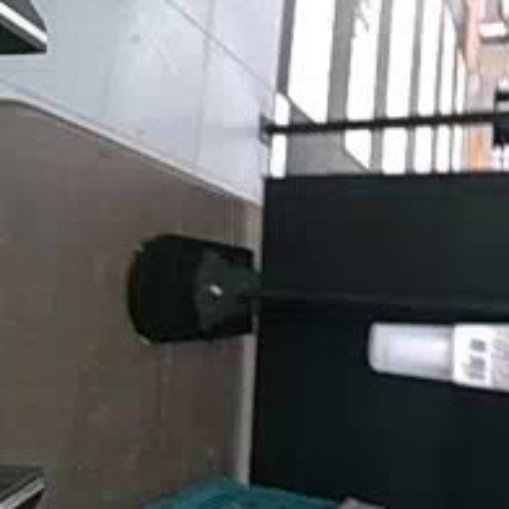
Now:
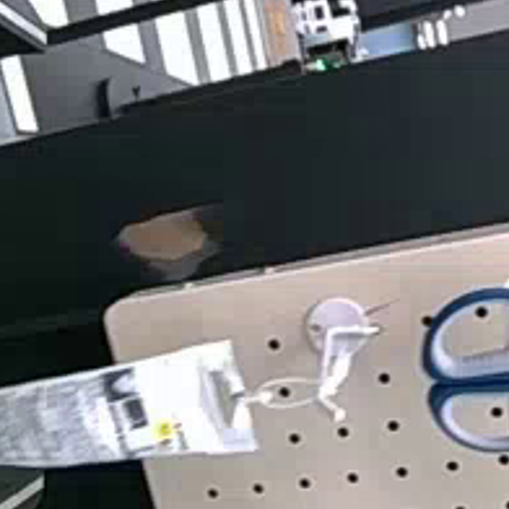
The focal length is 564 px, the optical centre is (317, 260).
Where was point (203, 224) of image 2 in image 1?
out of view
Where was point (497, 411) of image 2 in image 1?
out of view
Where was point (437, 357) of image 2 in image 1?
out of view
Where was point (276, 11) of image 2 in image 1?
[480, 151]
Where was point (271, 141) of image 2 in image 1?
out of view
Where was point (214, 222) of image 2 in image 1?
out of view
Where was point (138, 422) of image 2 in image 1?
out of view
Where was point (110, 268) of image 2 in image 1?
out of view
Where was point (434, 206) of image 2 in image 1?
out of view
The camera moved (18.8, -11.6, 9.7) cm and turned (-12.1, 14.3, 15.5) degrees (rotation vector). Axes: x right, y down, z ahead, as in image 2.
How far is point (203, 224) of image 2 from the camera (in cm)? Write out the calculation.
Same point in image 1: out of view, so can't triangulate
Depth ≈ 34.5 cm
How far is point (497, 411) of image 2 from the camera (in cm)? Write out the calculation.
Same point in image 1: out of view, so can't triangulate
Depth ≈ 31.7 cm
